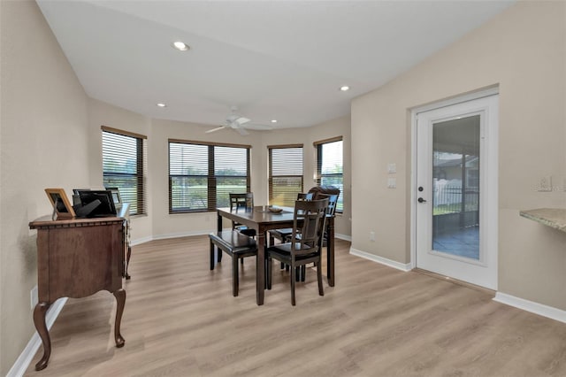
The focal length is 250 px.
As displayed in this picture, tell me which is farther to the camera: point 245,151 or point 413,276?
point 245,151

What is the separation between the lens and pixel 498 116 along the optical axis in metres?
2.63

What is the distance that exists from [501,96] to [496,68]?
0.30 metres

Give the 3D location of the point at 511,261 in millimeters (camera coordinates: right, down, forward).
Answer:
(2223, 710, 2479)

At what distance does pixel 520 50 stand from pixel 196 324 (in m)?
3.83

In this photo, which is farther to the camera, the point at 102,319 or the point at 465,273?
the point at 465,273

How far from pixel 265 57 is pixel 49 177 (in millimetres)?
2457

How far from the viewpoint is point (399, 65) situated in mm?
3270

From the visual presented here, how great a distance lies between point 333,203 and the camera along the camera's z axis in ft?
11.7

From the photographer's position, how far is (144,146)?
5320 millimetres

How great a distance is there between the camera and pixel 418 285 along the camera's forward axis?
297 cm

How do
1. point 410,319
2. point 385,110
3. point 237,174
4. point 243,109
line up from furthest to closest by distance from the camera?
1. point 237,174
2. point 243,109
3. point 385,110
4. point 410,319

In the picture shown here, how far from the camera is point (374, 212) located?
13.0ft

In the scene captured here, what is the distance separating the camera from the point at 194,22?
229 centimetres

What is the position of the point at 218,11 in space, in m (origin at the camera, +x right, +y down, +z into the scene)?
(-0.55, -1.50, 2.17)

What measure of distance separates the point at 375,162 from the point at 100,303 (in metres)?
3.89

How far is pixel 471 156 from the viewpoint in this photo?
2.93 m

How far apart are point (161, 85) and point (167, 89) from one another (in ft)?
0.53

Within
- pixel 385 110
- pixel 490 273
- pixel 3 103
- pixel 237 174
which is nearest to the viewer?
pixel 3 103

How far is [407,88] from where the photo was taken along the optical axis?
3436 millimetres

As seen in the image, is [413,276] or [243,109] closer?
[413,276]

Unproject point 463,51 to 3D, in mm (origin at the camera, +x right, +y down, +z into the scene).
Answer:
(1989, -1503, 2803)

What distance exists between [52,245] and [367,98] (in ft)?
13.6
